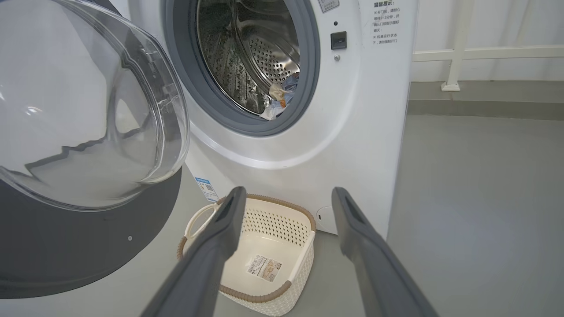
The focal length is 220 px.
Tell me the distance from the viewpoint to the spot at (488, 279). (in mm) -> Depth: 416mm.
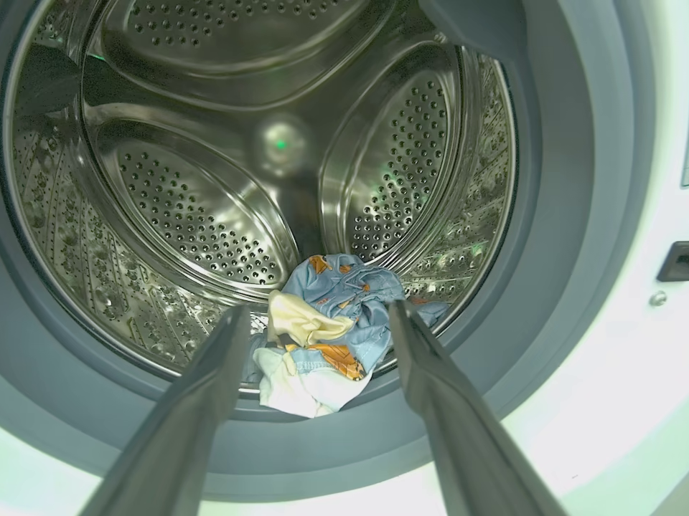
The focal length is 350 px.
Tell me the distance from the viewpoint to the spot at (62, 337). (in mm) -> Depth: 189mm.
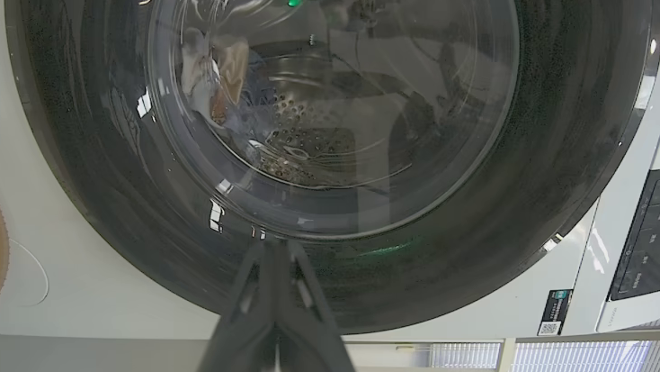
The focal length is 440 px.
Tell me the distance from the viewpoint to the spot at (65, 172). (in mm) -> Depth: 349mm.
